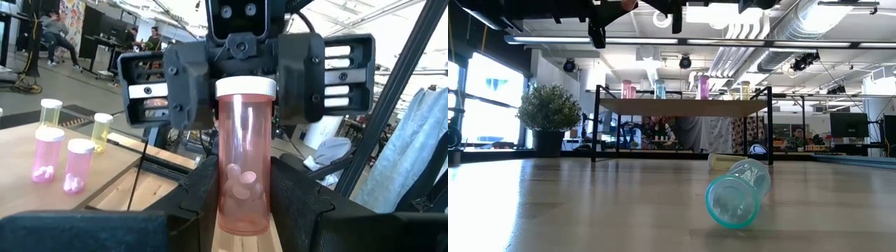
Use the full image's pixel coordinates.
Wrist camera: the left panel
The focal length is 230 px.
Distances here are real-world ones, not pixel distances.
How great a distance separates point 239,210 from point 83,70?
20.541 feet

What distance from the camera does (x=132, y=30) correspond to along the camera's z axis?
518.0 cm

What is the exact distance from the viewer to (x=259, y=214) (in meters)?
0.091

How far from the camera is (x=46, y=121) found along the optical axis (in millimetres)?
356

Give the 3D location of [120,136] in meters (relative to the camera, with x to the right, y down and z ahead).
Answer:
(-0.378, 0.030, 0.811)

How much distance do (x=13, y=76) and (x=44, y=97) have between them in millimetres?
678

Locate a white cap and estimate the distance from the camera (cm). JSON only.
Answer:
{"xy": [244, 88], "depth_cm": 9.0}

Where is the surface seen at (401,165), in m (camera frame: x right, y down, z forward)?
(1.945, 0.416, 2.478)

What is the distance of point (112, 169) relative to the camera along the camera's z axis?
34.1cm

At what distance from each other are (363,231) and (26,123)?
10.260 feet

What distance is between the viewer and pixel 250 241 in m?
0.515

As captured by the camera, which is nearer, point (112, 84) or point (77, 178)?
point (77, 178)

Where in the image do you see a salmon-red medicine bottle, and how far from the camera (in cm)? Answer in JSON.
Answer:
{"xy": [241, 174], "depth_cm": 9.1}

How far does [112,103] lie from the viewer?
384.0 cm

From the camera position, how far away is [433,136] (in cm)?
221.7

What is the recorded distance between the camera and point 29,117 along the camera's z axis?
8.128 feet

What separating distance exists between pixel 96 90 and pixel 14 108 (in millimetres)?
1788

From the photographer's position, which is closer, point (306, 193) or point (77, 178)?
point (306, 193)

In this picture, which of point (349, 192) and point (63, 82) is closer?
point (349, 192)
